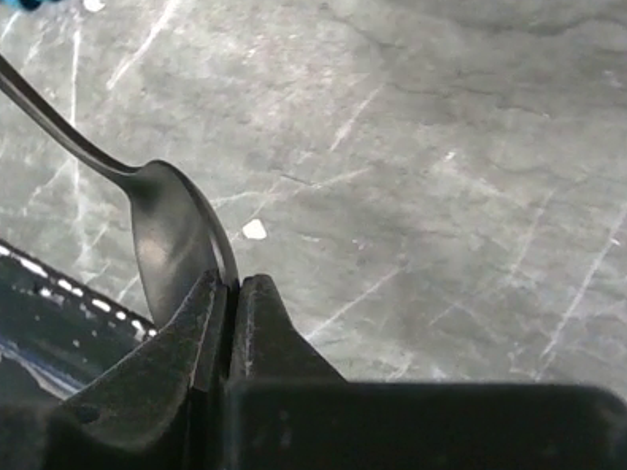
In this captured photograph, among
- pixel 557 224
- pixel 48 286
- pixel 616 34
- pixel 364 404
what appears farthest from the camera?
pixel 48 286

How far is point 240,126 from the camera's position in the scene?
0.838 feet

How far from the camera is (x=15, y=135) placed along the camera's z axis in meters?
0.296

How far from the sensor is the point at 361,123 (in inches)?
9.40

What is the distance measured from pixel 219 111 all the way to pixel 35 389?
20.6 centimetres

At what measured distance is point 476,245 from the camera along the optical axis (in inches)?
9.67

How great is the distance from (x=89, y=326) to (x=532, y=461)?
32.7 cm

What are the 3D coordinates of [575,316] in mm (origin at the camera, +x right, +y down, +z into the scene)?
(90, 28, 246)

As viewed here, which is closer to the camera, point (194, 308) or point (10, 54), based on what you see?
point (194, 308)

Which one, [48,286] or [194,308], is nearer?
[194,308]

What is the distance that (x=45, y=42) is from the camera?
268 millimetres

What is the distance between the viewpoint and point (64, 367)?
13.92 inches

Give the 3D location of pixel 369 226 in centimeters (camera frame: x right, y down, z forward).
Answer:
(2.0, -0.3, 25.7)

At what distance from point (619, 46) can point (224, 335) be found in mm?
155

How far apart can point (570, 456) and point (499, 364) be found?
0.796ft

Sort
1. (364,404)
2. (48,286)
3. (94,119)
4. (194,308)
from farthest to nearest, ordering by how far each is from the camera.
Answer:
1. (48,286)
2. (94,119)
3. (194,308)
4. (364,404)

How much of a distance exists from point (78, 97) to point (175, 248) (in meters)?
0.143

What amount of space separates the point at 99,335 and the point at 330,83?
0.594 ft

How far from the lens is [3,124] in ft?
0.971

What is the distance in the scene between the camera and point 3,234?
328 millimetres

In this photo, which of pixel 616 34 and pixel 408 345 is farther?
pixel 408 345

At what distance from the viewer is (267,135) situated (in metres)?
0.253

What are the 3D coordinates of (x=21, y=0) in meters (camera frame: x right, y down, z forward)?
(-0.107, -0.086, 0.240)
